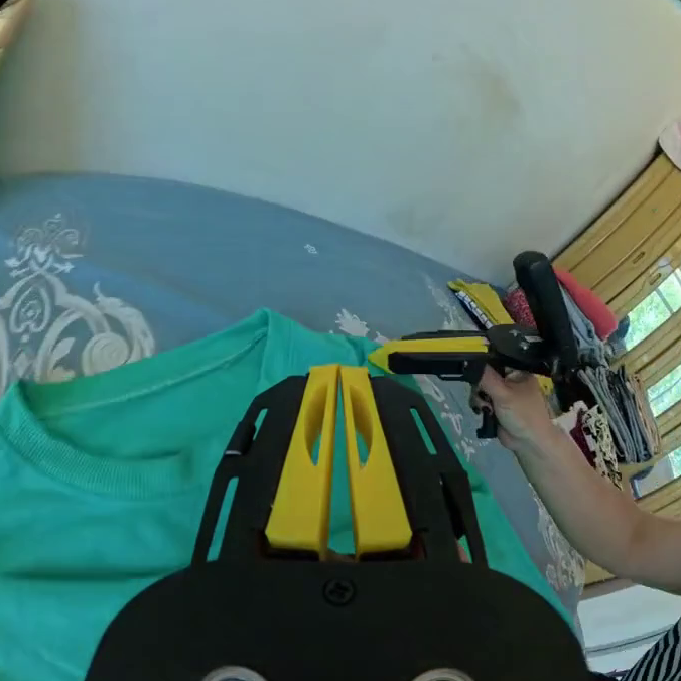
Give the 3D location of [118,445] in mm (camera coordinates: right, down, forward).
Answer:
(-176, 77, 170)

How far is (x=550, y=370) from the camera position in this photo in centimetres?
21.3

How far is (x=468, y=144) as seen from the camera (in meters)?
0.61

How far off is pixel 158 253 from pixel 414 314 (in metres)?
0.48

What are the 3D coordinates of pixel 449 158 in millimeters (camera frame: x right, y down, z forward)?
(282, -483, 631)

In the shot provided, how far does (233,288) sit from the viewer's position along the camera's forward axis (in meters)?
0.34

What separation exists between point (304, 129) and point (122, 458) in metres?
0.58

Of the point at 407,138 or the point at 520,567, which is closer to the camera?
the point at 520,567

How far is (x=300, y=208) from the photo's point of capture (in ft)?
1.96

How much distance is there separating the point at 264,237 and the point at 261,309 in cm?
19.2

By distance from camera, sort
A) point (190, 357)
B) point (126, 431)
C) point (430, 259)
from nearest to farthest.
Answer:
point (126, 431), point (190, 357), point (430, 259)

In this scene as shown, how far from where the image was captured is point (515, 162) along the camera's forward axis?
0.70 m

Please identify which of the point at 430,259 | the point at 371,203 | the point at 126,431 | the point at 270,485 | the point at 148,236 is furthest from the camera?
the point at 430,259

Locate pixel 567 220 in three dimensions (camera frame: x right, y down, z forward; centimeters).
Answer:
(114.0, -64.9, 109.6)

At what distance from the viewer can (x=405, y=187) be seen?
0.67 metres

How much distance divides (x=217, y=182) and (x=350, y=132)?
281mm

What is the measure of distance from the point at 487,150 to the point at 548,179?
16.66 inches

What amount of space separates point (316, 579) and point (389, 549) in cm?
2.1

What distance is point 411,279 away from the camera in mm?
706

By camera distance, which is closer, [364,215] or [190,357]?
[190,357]

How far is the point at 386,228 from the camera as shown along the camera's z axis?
75.8cm

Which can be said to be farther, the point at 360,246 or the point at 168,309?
the point at 360,246

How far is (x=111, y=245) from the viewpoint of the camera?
0.893ft
